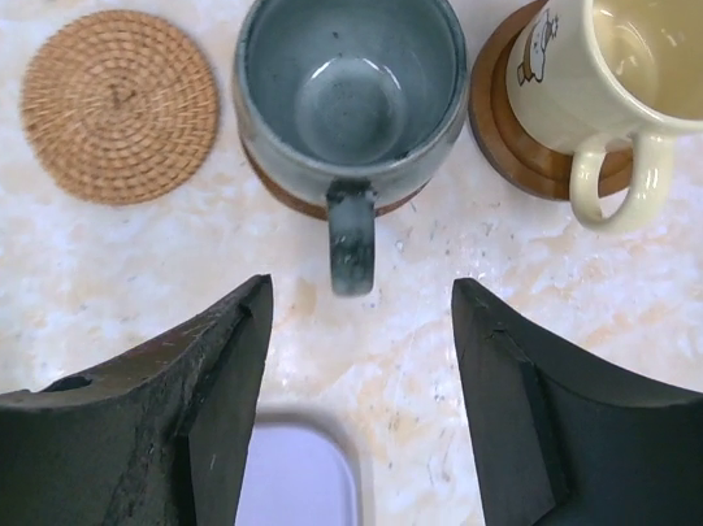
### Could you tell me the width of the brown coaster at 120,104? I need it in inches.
About 3.9 in across.

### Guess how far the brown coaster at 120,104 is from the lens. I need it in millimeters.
Depth: 257 mm.

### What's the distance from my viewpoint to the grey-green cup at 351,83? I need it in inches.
Close to 10.0 in.

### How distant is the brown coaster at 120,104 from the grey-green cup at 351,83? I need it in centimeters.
11.8 cm

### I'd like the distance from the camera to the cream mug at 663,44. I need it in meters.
The camera is 0.227 m from the cream mug at 663,44.

